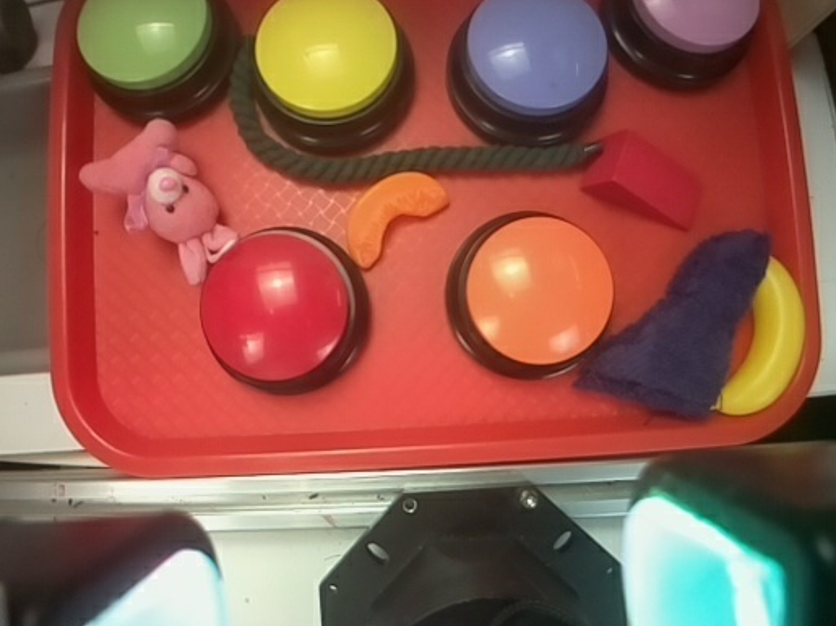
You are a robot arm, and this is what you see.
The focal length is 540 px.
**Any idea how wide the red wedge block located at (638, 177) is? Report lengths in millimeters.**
35

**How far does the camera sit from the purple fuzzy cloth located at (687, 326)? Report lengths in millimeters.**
261

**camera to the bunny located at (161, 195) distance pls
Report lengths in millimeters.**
253

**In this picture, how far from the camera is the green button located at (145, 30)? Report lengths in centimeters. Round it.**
25

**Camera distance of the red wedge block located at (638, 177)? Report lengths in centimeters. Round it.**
27

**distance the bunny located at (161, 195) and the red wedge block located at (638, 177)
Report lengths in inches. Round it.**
9

